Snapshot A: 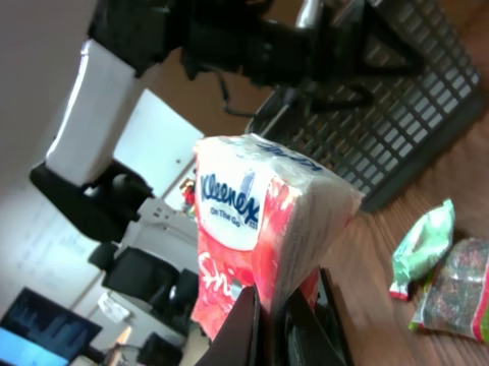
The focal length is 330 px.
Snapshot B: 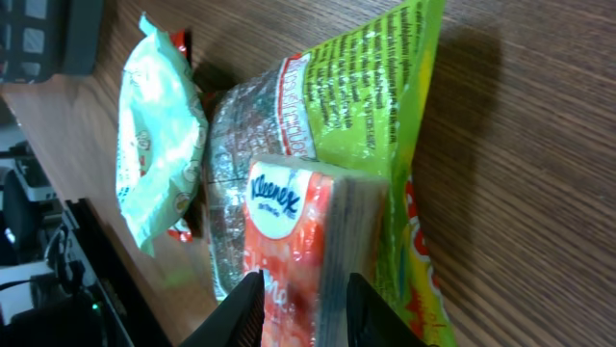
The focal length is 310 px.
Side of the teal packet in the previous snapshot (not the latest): right.
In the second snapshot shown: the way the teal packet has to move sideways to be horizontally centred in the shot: right.
